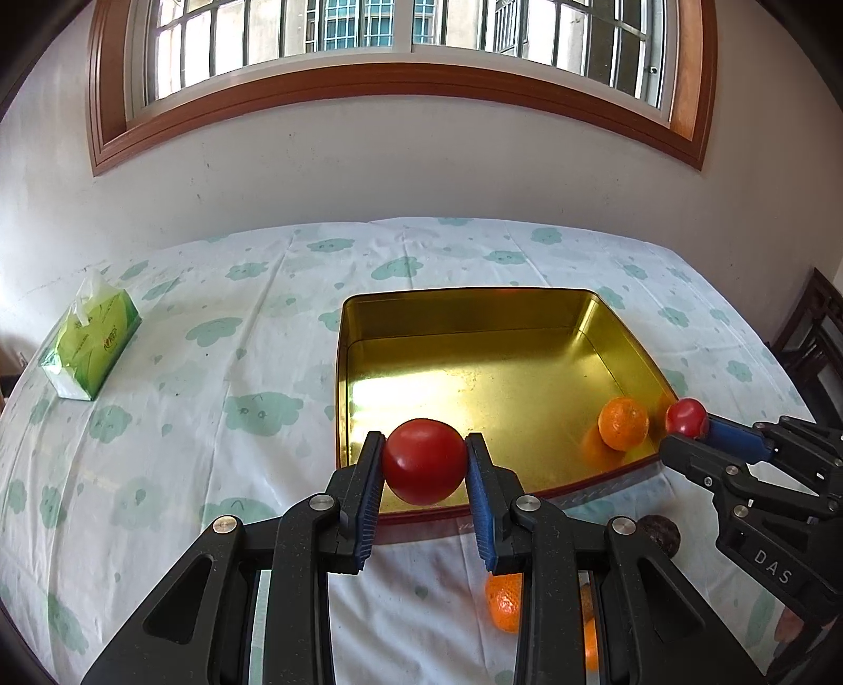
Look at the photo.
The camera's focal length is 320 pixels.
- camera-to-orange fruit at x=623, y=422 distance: 19.6 centimetres.
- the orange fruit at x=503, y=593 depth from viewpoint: 11.7 centimetres.
